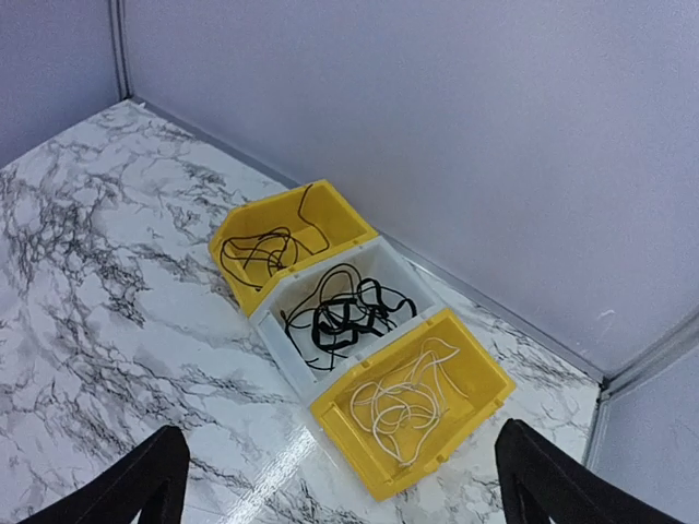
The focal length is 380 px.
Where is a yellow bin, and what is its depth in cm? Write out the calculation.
Pixel: (311, 213)
Edges: (223, 274), (343, 198)
Size in the image = √((343 - 223)² + (274 - 198)²) = 142 px
Real size ≈ 18.1 cm
Depth = focal length × real size / size in the image = 380 × 18.1 / 142 = 48.4 cm
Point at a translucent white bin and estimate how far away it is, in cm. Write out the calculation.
Pixel: (377, 261)
Edges: (273, 357), (406, 262)
Size in the image = √((406 - 273)² + (357 - 262)²) = 163 px
Real size ≈ 18.5 cm
Depth = focal length × real size / size in the image = 380 × 18.5 / 163 = 43.1 cm
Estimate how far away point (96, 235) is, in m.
0.482
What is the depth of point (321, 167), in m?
0.585
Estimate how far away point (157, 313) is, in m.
0.423
